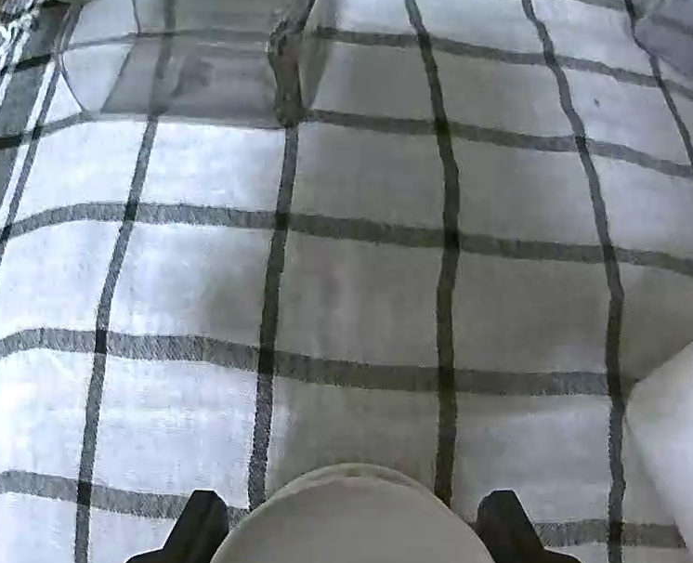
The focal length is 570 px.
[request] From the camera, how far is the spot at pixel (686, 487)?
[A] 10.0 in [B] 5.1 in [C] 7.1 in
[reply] [B]
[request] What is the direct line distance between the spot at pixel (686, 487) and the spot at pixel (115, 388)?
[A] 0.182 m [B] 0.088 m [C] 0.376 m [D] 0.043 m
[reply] [A]
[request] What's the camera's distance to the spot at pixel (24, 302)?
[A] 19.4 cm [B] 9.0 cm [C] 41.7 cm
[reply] [A]
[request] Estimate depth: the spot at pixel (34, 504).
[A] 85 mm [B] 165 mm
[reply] [B]
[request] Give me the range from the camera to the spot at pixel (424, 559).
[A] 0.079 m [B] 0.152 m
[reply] [A]
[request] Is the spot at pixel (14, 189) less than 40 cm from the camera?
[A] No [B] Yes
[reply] [B]
